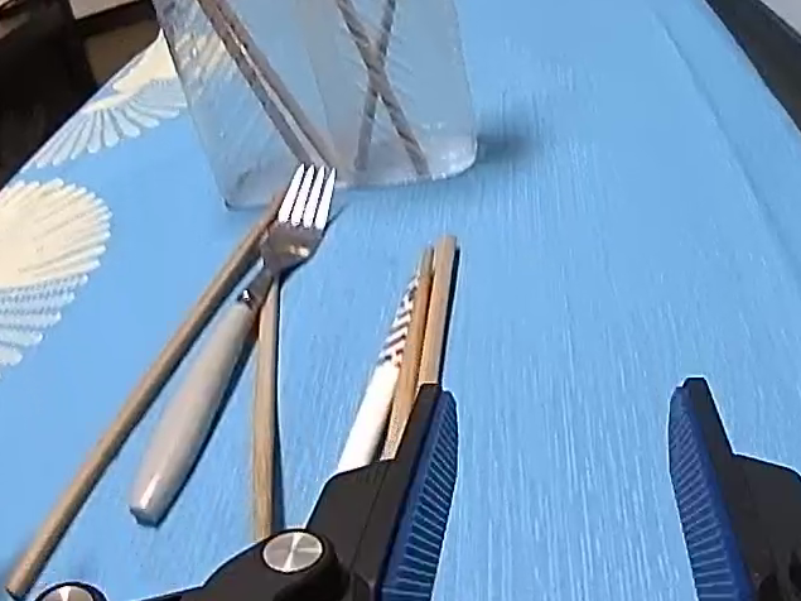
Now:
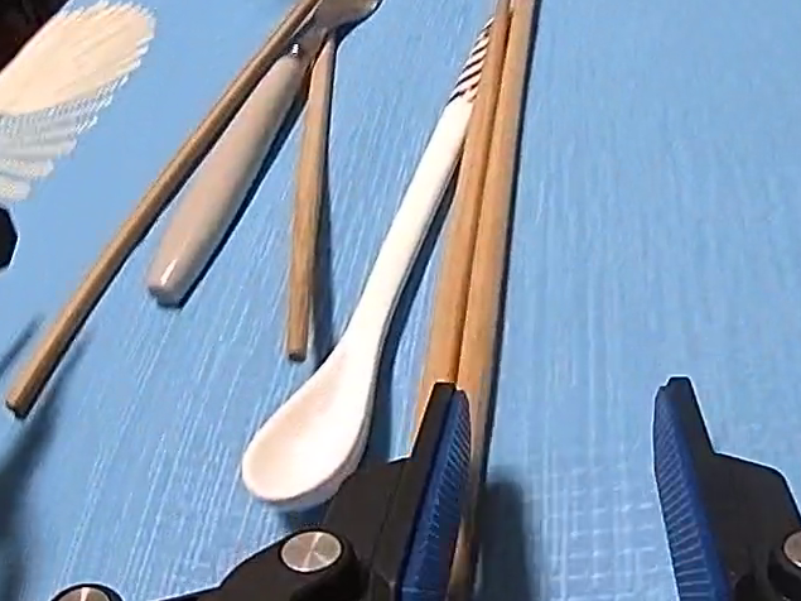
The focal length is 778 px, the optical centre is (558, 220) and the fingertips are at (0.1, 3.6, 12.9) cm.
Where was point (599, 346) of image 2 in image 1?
[496, 593]
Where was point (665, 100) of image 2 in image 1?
[557, 378]
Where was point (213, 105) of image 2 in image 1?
[174, 334]
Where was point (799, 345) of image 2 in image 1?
[645, 597]
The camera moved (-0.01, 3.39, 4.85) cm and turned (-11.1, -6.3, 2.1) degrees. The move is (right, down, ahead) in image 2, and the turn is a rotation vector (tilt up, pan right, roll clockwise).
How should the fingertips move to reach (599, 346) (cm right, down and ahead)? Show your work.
Match in image 1: (496, 593)
Lens distortion: too large to triangulate
Estimated depth ~ 15.0 cm
Right of the camera = (x - centre x) * depth / focal length = (599 - 558) * 15.0 / 778 = 0.8 cm
Down from the camera = (y - centre y) * depth / focal length = (346 - 220) * 15.0 / 778 = 2.4 cm
Offset = (right, down, depth) - fingertips = (0.8, 2.4, 15.0) - (0.1, 3.6, 12.9) = (0.7, -1.2, 2.1) cm
Is that point where the fingertips would close? no
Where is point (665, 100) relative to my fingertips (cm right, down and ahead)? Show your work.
Match in image 1: (557, 378)
Lens distortion: small
Without the rotation = (557, 378) rotated by (11.1, 6.3, -2.1) degrees = (645, 224)
Shift in y = 224 - 100 = 124 px
Pixels from centre = 224 - 220 = 4 px
Depth = (focal length * move down - pixels from centre * move ahead) / shift = (778 * 3.39 - 4 * 4.85) / 124 = (2637.42 - 19.4) / 124 = 2618.02 / 124 = 21.1 cm
Right of the camera = (x - centre x) * depth / focal length = (665 - 558) * 21.1 / 778 = 2.9 cm
Down from the camera = (y - centre y) * depth / focal length = (100 - 220) * 21.1 / 778 = -3.3 cm
Offset = (right, down, depth) - fingertips = (2.9, -3.3, 21.1) - (0.1, 3.6, 12.9) = (2.8, -6.9, 8.2) cm
Is that point where the fingertips would close? no
